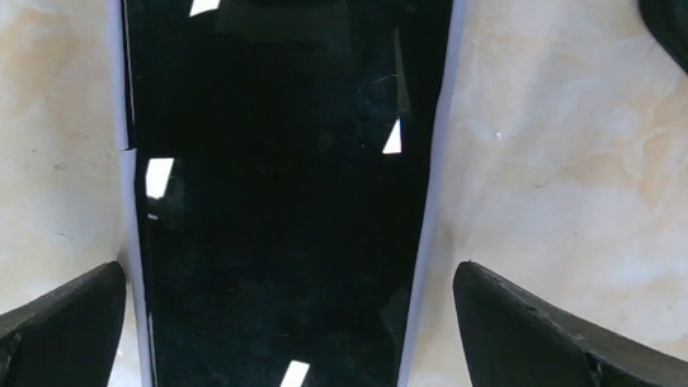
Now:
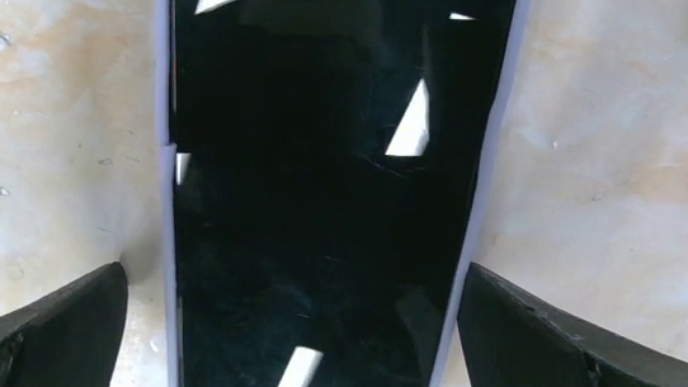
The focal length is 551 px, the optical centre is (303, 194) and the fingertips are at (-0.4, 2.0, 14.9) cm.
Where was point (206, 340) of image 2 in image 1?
[178, 341]
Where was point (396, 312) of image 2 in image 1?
[375, 309]
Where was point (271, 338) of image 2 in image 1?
[241, 336]
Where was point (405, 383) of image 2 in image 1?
[375, 375]
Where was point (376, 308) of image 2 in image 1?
[343, 303]
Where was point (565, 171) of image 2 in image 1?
[509, 161]
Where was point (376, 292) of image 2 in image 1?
[340, 286]
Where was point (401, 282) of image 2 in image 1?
[365, 274]
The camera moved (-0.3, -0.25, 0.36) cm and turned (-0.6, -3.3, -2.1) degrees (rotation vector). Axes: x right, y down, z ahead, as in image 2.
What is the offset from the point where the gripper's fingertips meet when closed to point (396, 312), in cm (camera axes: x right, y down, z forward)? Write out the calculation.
In image 1: (375, 309)
Lens distortion: small
Without the rotation = (375, 309) rotated by (0.6, 3.3, 2.1) degrees = (403, 307)
Shift in x = 403 - 396 = 7 px, too small to triangulate
Estimated depth ≈ 14.5 cm
Right of the camera = (x - centre x) × depth / focal length = (396 - 303) × 14.5 / 551 = 2.4 cm
Down from the camera = (y - centre y) × depth / focal length = (312 - 194) × 14.5 / 551 = 3.1 cm
From the fingertips = (right, down, depth) - fingertips = (2.4, 3.1, 14.5) - (-0.4, 2.0, 14.9) = (2.8, 1.1, -0.4) cm
Between the fingers? maybe
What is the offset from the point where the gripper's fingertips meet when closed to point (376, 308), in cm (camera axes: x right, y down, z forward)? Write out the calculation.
In image 1: (343, 303)
Lens distortion: small
Without the rotation = (343, 303) rotated by (0.6, 3.3, 2.1) degrees = (371, 300)
Shift in y = 300 - 308 = -8 px, too small to triangulate
Estimated depth ≈ 14.4 cm
Right of the camera = (x - centre x) × depth / focal length = (376 - 303) × 14.4 / 551 = 1.9 cm
Down from the camera = (y - centre y) × depth / focal length = (308 - 194) × 14.4 / 551 = 3.0 cm
From the fingertips = (right, down, depth) - fingertips = (1.9, 3.0, 14.4) - (-0.4, 2.0, 14.9) = (2.3, 1.0, -0.5) cm
Between the fingers? maybe
